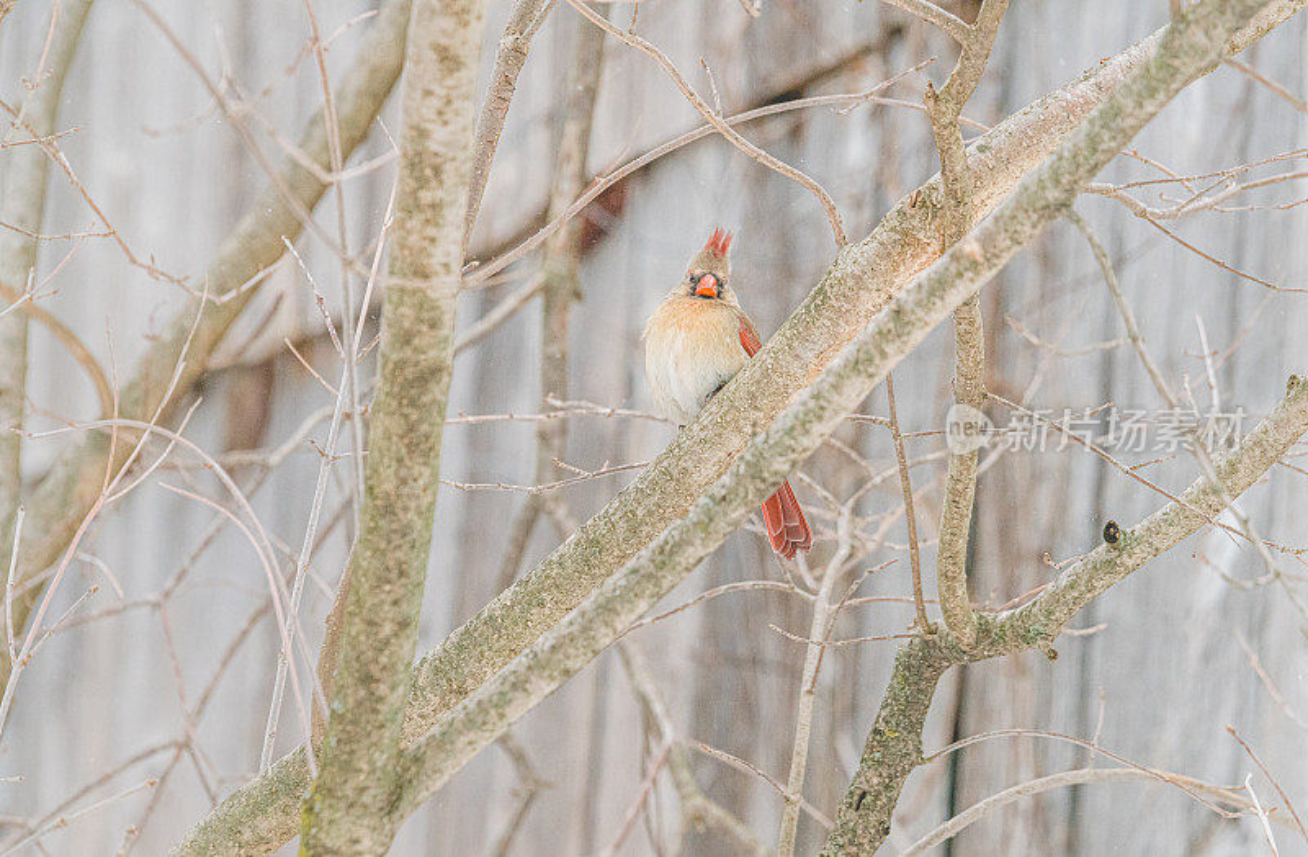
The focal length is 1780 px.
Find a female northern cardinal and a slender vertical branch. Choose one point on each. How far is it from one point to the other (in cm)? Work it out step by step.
Female northern cardinal: pixel (710, 360), depth: about 123.4 cm
Slender vertical branch: pixel (558, 275), depth: about 122.4 cm
Difference across the image: about 12.0 cm
Depth difference = 123.4 - 122.4 = 1.0 cm
Total distance = sqrt(difference across the image^2 + depth difference^2) = sqrt(12.0^2 + 1.0^2) = 12.0 cm
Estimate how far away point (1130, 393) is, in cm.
112.8
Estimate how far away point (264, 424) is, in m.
1.275
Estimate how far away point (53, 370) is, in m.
1.298
